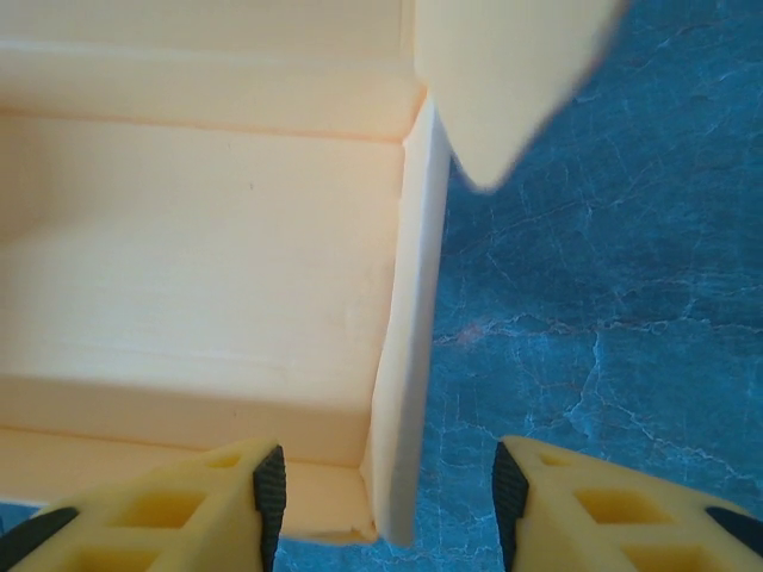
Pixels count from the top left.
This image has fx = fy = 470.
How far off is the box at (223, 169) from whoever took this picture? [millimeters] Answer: 138 millimeters
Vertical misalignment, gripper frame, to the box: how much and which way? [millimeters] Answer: Up 42 millimeters
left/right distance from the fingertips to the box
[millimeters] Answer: Left 49 millimeters
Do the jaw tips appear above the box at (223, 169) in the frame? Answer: No
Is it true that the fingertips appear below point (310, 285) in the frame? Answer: Yes
